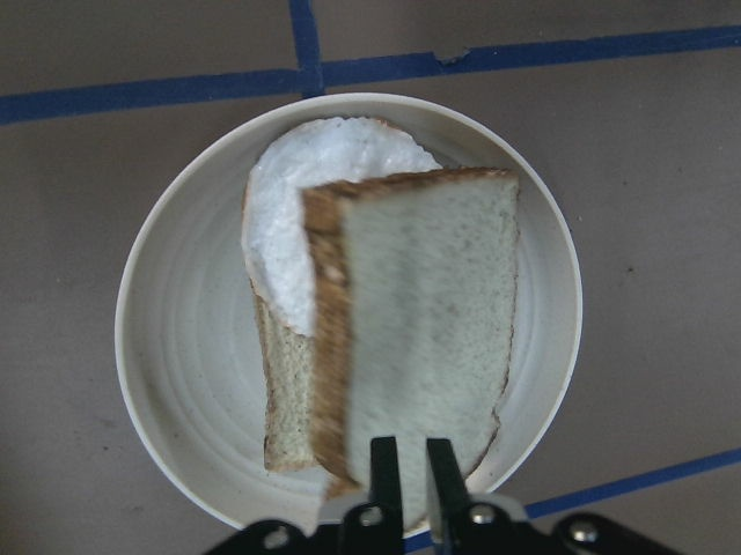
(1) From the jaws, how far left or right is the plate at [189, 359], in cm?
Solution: 8.9 centimeters to the left
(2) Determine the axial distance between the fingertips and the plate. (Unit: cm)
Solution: 6.8 centimeters
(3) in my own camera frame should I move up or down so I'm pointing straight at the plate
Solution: up
